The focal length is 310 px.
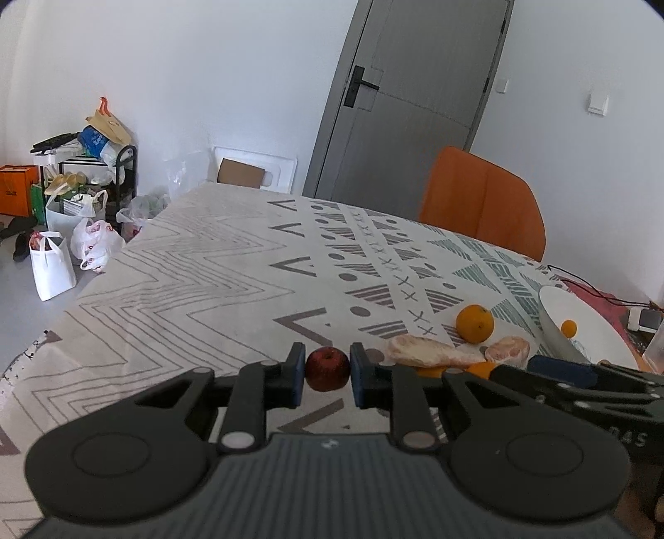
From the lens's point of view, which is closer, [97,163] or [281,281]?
[281,281]

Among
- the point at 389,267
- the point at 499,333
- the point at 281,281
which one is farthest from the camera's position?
the point at 389,267

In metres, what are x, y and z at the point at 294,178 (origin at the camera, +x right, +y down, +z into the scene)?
(-0.196, -0.536, 1.617)

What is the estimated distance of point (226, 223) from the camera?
0.342 metres

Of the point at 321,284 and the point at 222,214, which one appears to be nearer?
the point at 321,284

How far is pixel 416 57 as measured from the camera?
1.292m

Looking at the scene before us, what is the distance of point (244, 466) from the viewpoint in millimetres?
50

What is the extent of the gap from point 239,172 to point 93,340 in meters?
1.507

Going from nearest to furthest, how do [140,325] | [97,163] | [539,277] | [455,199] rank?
[140,325], [539,277], [455,199], [97,163]

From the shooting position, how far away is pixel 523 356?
0.243 m

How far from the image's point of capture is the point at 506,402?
0.240ft

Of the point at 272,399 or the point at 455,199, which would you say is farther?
the point at 455,199

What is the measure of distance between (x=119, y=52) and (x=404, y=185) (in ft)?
6.021

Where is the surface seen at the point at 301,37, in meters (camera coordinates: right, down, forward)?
(-0.143, -1.199, 1.197)

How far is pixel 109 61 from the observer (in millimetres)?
1039

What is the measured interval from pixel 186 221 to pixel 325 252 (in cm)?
16.3

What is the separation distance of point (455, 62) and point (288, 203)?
5.221 ft

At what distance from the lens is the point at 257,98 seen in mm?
1353

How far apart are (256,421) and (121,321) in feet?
0.556

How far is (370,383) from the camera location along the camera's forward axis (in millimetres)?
99

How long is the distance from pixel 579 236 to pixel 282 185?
4.715 ft

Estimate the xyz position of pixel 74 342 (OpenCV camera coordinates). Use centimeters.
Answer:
(-16.7, 4.3, 14.8)

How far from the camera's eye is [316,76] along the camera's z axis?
4.350ft
